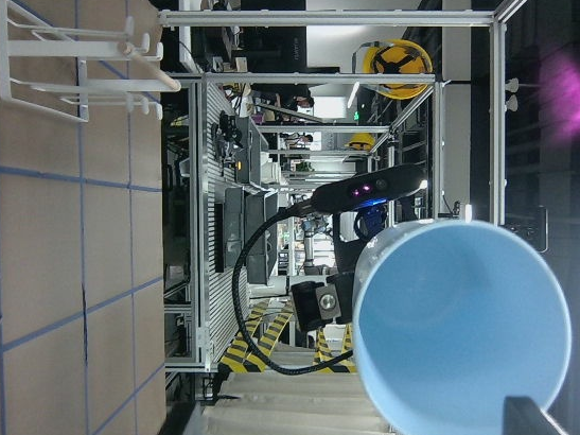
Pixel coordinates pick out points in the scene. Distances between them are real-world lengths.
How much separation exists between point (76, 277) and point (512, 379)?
0.803 m

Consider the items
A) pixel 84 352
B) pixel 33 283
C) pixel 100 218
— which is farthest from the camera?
pixel 100 218

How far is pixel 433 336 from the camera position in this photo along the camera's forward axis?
288 millimetres

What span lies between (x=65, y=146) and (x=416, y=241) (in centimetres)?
72.9

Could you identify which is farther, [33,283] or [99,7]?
[99,7]

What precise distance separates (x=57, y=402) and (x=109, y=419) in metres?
0.237

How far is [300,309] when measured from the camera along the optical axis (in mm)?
291

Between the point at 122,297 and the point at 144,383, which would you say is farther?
the point at 144,383

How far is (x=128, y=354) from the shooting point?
3.672 ft

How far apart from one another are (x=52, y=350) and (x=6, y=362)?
0.121 meters

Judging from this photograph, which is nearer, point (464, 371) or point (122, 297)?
point (464, 371)

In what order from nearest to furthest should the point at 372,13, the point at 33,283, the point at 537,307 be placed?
the point at 537,307 → the point at 33,283 → the point at 372,13

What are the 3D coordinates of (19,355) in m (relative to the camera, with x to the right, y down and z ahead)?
(-0.383, 0.196, 0.707)

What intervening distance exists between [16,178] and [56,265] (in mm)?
170

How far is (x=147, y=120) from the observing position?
1.264 meters

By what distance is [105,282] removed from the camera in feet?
3.272

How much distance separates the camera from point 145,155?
124.2 centimetres

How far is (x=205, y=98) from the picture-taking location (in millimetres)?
2085

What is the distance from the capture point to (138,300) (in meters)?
1.182

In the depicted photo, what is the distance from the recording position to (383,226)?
36.0cm

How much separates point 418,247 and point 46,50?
0.601 meters

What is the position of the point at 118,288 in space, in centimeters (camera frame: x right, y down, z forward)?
(-36.7, 15.1, 106.5)

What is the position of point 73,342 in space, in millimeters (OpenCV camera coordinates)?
(-375, 217, 864)
